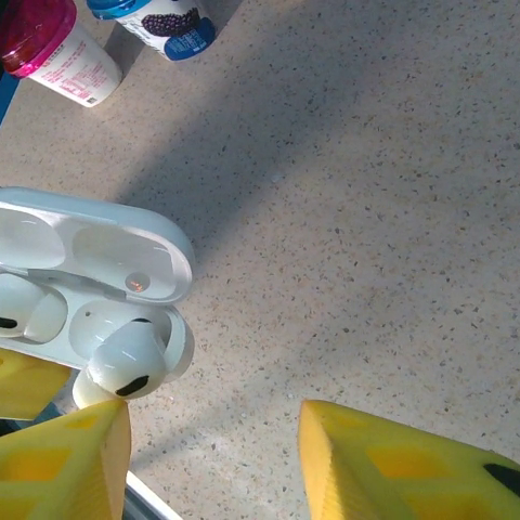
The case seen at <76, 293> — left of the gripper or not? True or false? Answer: true
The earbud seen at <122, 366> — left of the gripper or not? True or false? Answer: true
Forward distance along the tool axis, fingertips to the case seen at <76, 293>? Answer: 0.025 m
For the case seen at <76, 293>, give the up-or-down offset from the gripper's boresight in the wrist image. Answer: up 0.018 m
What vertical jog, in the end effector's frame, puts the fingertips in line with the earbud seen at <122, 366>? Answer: up 0.011 m
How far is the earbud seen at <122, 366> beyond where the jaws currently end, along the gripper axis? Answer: 0.005 m
